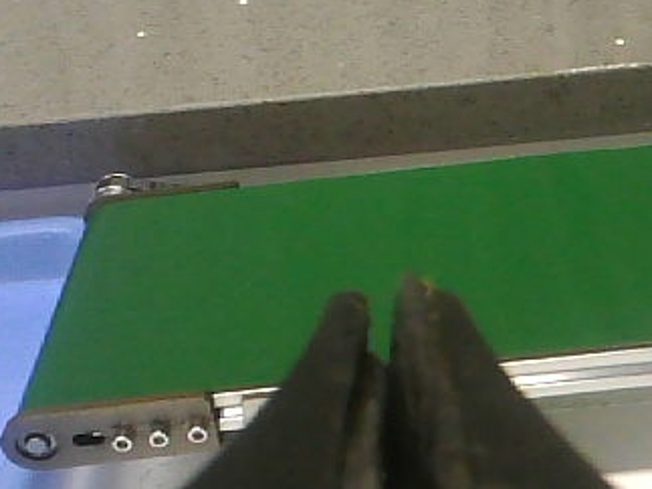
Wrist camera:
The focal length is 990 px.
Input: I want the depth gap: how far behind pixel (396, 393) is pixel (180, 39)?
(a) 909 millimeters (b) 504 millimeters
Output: b
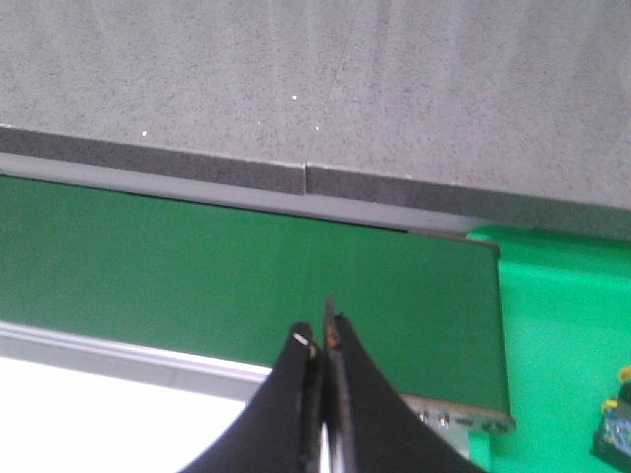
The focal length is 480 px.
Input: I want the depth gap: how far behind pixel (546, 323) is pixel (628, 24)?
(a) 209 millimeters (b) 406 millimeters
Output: a
